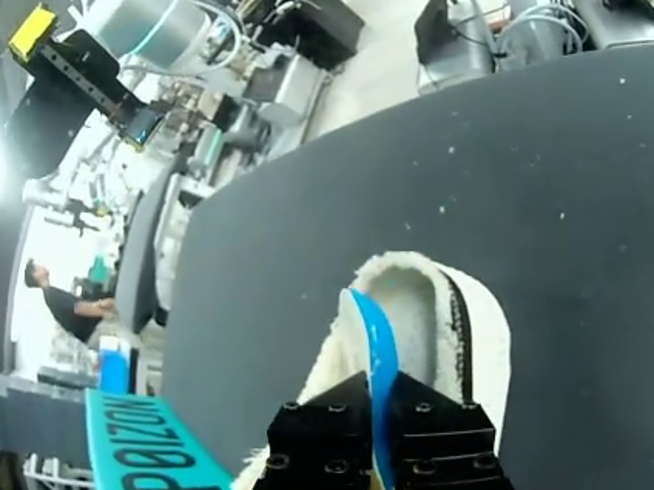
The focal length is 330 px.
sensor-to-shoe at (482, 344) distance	109 mm
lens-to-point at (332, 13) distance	1723 mm
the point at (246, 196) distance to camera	425 mm
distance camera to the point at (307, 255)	278 mm
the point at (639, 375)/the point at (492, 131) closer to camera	the point at (639, 375)
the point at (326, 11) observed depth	1688 mm
